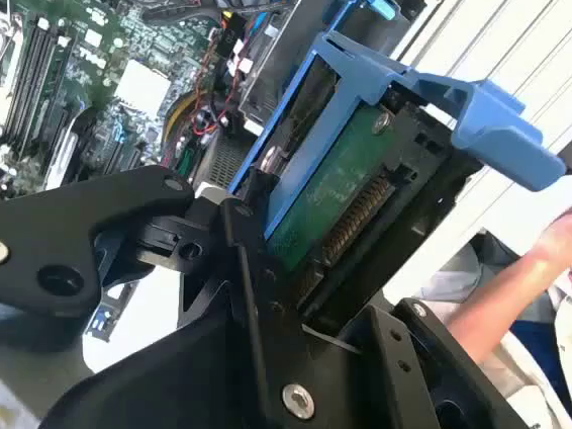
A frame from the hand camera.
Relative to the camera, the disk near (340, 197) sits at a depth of 4.2 in.
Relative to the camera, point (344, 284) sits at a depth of 4.1 in.
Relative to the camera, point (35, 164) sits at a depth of 17.3 in.
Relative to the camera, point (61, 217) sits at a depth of 3.1 in.
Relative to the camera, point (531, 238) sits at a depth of 26.2 in.
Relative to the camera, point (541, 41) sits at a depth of 16.4 in.
